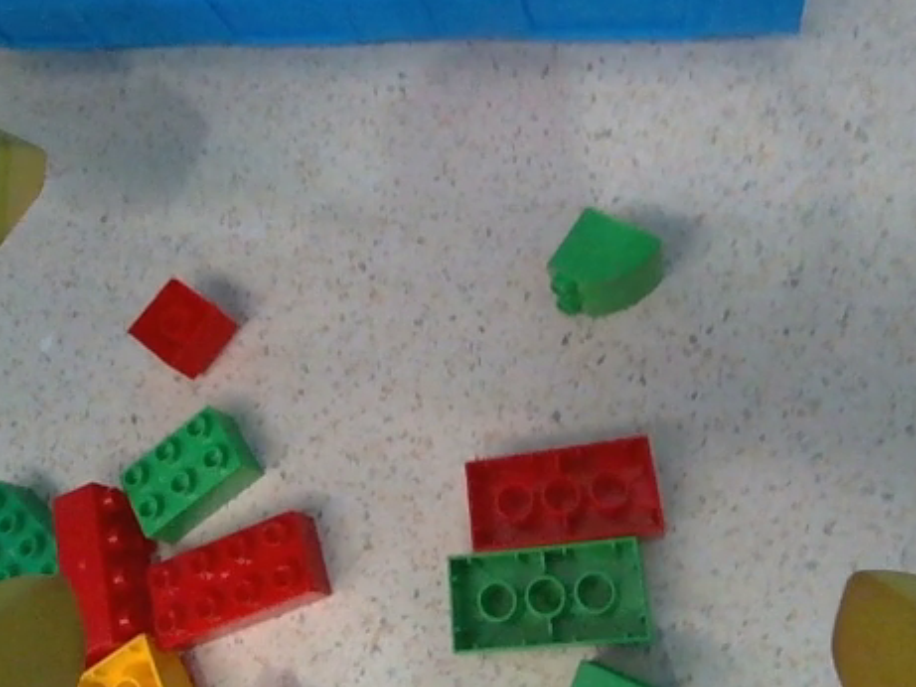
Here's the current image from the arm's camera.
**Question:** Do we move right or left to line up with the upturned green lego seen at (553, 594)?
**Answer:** right

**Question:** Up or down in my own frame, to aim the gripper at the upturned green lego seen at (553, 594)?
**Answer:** down

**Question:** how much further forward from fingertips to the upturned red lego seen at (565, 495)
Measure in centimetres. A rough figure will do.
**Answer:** 14 centimetres

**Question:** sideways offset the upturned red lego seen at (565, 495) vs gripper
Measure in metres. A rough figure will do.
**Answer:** right by 0.04 metres

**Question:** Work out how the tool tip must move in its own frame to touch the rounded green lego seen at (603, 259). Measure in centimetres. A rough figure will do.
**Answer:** right by 6 centimetres, then down by 3 centimetres, then forward by 20 centimetres

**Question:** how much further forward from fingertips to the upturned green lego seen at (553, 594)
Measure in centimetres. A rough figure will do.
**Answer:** 12 centimetres

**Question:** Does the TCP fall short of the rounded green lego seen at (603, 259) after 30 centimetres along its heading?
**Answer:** nope

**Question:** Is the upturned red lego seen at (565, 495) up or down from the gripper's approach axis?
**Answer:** down

